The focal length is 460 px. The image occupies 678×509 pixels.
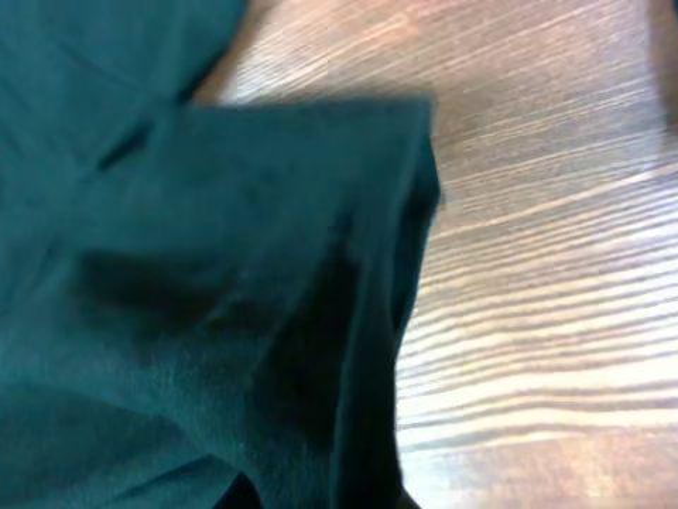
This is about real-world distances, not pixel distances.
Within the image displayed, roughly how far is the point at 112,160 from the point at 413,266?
0.237 m

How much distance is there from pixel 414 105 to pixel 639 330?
0.601 ft

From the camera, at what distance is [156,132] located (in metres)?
0.326

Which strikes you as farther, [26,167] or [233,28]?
[26,167]

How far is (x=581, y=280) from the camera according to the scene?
269 millimetres

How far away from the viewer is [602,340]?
0.273m

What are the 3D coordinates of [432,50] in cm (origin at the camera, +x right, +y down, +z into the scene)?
(5.4, -11.7, 26.4)

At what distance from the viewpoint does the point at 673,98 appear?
23.6cm

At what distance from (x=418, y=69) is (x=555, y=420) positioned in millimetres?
233

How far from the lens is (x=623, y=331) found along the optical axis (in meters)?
0.269

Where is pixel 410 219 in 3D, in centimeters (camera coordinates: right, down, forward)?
(4.4, -2.1, 28.4)

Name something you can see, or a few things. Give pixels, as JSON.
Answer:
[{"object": "dark fabric", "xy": [158, 283]}]

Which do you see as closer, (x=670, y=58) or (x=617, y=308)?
(x=670, y=58)

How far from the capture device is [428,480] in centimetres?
33.1

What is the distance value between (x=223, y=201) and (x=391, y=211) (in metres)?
0.118

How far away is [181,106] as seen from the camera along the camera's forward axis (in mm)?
316

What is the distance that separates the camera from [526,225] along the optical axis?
0.271 metres

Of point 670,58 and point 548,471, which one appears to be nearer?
point 670,58
